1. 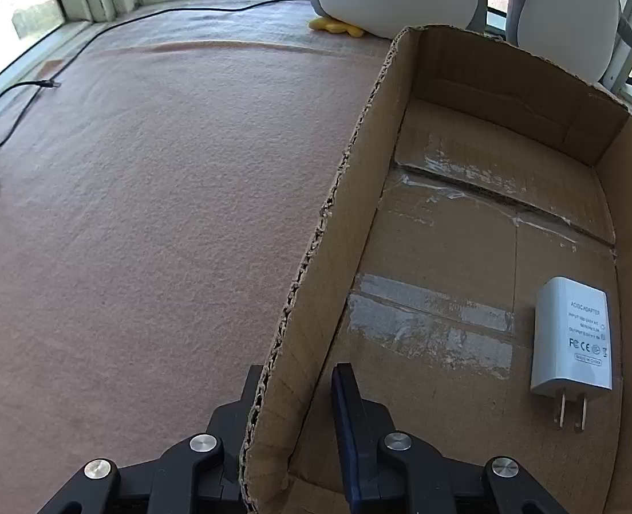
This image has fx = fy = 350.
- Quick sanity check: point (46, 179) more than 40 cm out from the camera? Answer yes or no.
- No.
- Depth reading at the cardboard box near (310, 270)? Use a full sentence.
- The distance from the camera to the cardboard box near (310, 270) is 9.0 cm.
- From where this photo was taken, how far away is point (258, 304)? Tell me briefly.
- In camera coordinates, point (258, 304) has a depth of 15.1 cm.
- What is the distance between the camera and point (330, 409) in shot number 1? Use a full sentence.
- Measured from the camera, point (330, 409) in shot number 1 is 12.2 cm away.
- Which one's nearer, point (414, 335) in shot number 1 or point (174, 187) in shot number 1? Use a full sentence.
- Comparing how far point (414, 335) in shot number 1 and point (174, 187) in shot number 1 are from the camera, the nearer is point (414, 335) in shot number 1.
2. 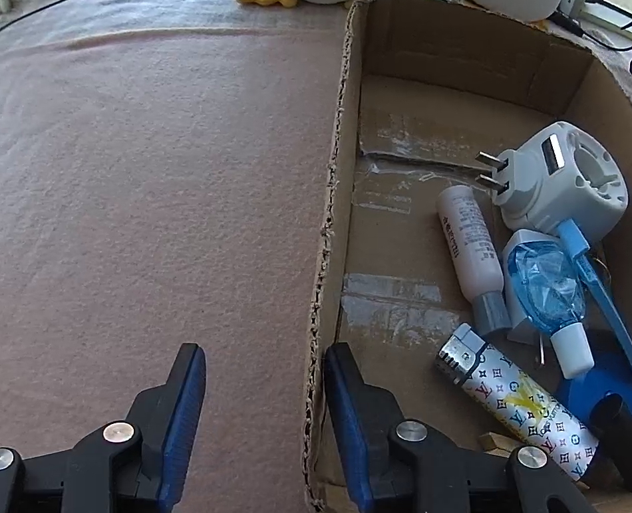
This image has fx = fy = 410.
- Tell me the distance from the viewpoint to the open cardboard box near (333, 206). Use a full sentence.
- The open cardboard box near (333, 206) lies at roughly 13.0 cm from the camera.
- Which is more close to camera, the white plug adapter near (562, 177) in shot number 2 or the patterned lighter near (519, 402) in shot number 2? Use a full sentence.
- Comparing the white plug adapter near (562, 177) in shot number 2 and the patterned lighter near (519, 402) in shot number 2, the smaller distance from the camera belongs to the patterned lighter.
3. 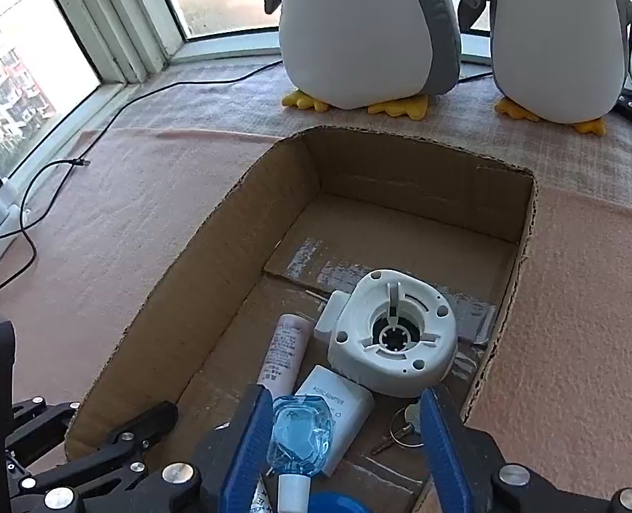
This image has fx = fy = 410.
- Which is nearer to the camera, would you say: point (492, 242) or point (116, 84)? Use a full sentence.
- Of point (492, 242) and point (116, 84), the shallower in depth is point (492, 242).
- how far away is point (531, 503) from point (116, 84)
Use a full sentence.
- Measured point to point, point (116, 84) and point (531, 503) are 74.7 cm apart.
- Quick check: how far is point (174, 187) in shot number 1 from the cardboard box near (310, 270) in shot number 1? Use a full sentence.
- The distance of point (174, 187) in shot number 1 from the cardboard box near (310, 270) in shot number 1 is about 13.2 cm.
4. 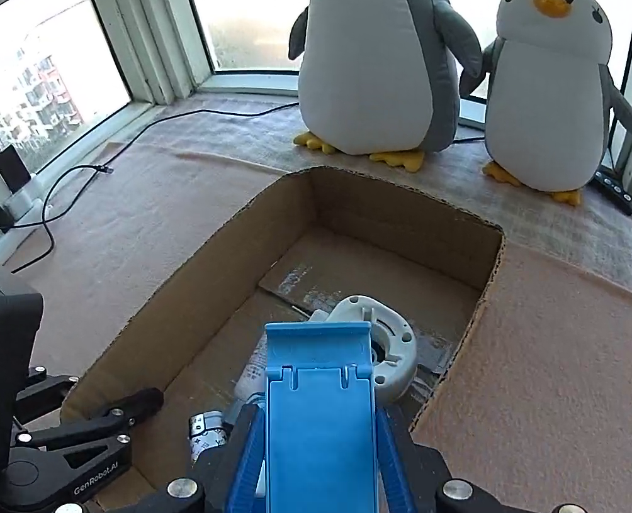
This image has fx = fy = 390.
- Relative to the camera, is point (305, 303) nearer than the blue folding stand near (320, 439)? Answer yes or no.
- No.
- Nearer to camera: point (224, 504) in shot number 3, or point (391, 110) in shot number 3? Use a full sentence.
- Point (224, 504) in shot number 3 and point (391, 110) in shot number 3 differ in depth, and the closer of them is point (224, 504) in shot number 3.
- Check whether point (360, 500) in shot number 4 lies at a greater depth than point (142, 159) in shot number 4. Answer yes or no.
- No.
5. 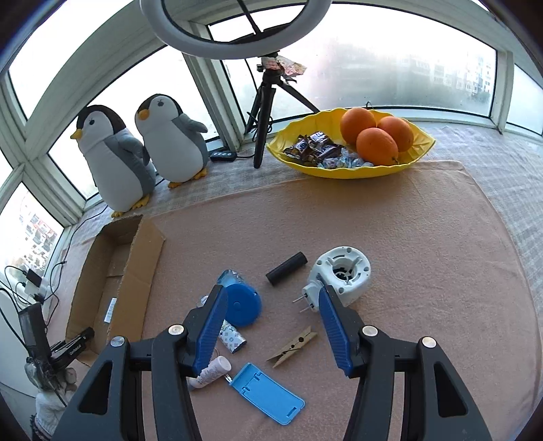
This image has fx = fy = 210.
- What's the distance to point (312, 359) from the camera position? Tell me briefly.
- From the lens, point (312, 359) is about 19.1 cm away.
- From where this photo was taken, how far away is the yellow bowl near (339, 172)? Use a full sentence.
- The camera is separated from the yellow bowl near (339, 172) by 27.2 cm.
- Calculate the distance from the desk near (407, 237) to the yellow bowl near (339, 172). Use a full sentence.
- distance from the desk near (407, 237) to the yellow bowl near (339, 172) is roughly 12.9 cm
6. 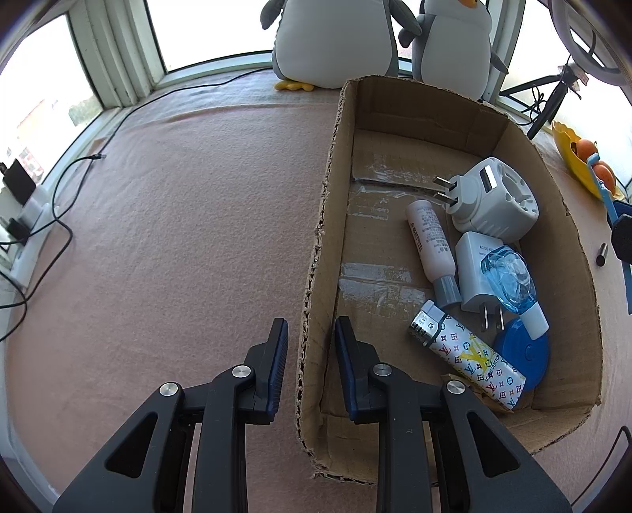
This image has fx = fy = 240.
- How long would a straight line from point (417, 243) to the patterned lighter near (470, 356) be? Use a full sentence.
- The Euclidean distance from point (417, 243) to the patterned lighter near (470, 356) measures 7.6 cm.
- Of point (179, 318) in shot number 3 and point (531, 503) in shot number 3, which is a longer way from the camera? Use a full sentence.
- Measured from the camera, the farther of point (179, 318) in shot number 3 and point (531, 503) in shot number 3 is point (179, 318) in shot number 3.
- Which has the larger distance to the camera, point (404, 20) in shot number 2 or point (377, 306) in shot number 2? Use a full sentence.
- Between point (404, 20) in shot number 2 and point (377, 306) in shot number 2, the object deeper in the scene is point (404, 20) in shot number 2.
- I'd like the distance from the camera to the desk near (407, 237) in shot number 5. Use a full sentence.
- Seen from the camera, the desk near (407, 237) in shot number 5 lies at a depth of 23.8 cm.
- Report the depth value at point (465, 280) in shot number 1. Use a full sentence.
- Measured from the camera, point (465, 280) in shot number 1 is 15.3 cm away.
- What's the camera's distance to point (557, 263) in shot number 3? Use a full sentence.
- The camera sees point (557, 263) in shot number 3 at a depth of 23.5 cm.
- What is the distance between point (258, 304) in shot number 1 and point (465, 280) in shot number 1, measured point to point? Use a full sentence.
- The 3D distance between point (258, 304) in shot number 1 and point (465, 280) in shot number 1 comes to 9.5 cm.
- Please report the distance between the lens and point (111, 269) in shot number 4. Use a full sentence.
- The estimated depth of point (111, 269) in shot number 4 from the camera is 35.8 cm.
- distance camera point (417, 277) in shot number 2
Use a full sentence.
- Looking through the camera, point (417, 277) in shot number 2 is about 18.3 cm away.
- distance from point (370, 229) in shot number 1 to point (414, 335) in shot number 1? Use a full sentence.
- A straight line from point (370, 229) in shot number 1 to point (414, 335) in shot number 1 would be 5.5 cm long.
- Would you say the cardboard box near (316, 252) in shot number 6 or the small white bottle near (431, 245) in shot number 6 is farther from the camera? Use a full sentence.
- Of the pair the cardboard box near (316, 252) in shot number 6 and the small white bottle near (431, 245) in shot number 6, the one farther out is the small white bottle.
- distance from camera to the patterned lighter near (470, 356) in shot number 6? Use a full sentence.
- From the lens, the patterned lighter near (470, 356) in shot number 6 is about 10.0 cm away.
